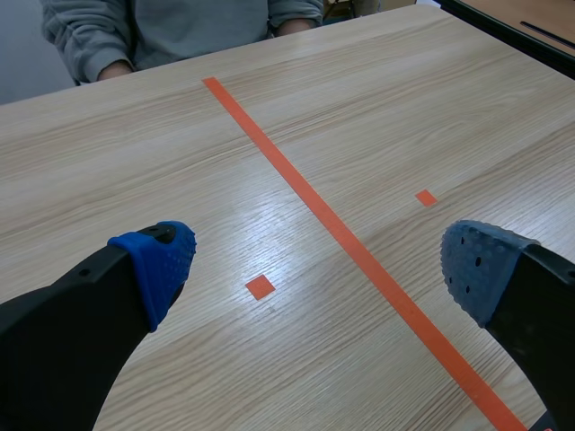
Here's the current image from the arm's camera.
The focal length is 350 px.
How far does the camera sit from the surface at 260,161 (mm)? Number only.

411

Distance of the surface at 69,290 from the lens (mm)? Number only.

68

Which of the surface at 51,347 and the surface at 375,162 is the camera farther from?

surface at 375,162

